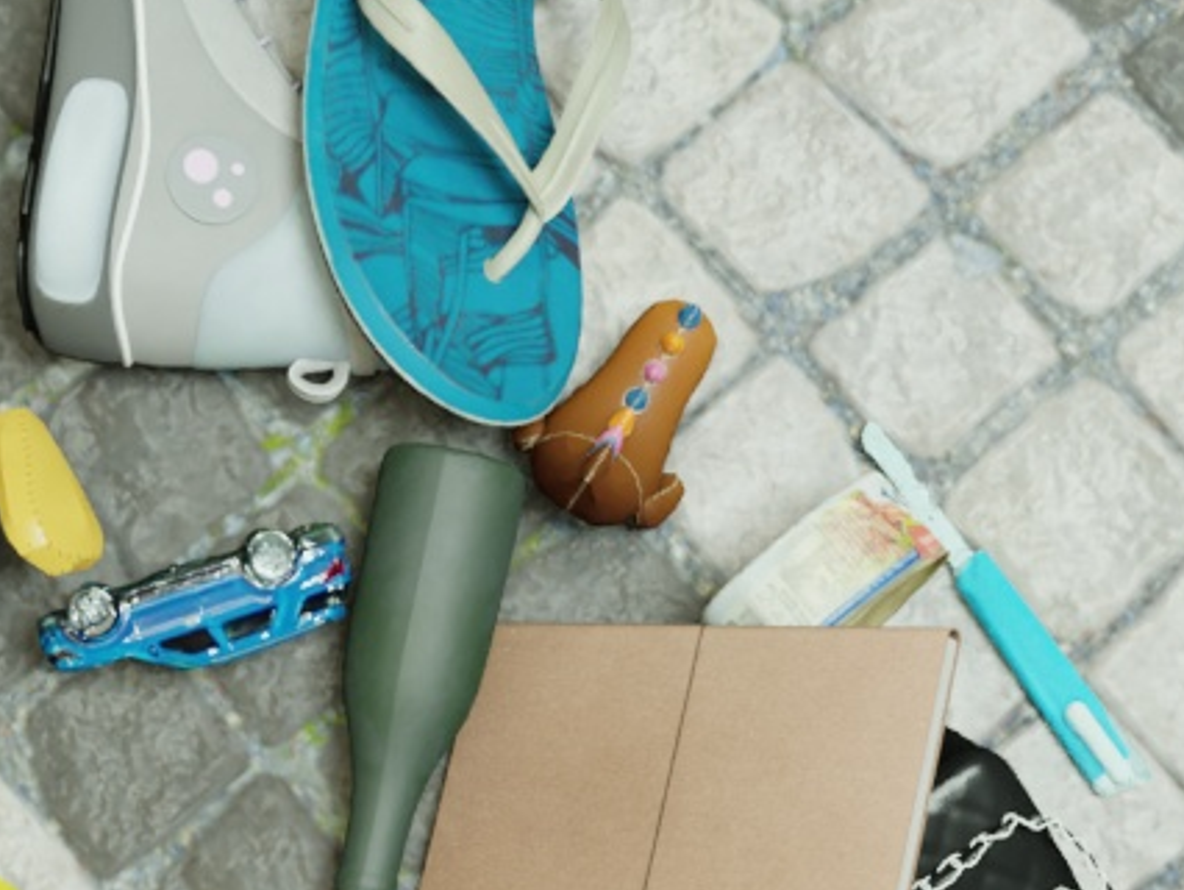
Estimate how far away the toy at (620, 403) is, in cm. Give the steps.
Edge pixels: (535, 487), (711, 320)
Actual size: about 8.8 cm
Apparent size = sqrt((711 - 535)^2 + (487 - 320)^2) = 243 px
Focal length: about 2550 px
Distance from the camera = focal length * actual size / apparent size = 2550 * 8.8 / 243 = 92.3 cm
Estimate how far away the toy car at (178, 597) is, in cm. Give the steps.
Edge pixels: (48, 659), (351, 562)
Actual size: about 11.8 cm
Apparent size = sqrt((351 - 48)^2 + (659 - 562)^2) = 318 px
Distance from the camera = focal length * actual size / apparent size = 2550 * 11.8 / 318 = 94.6 cm
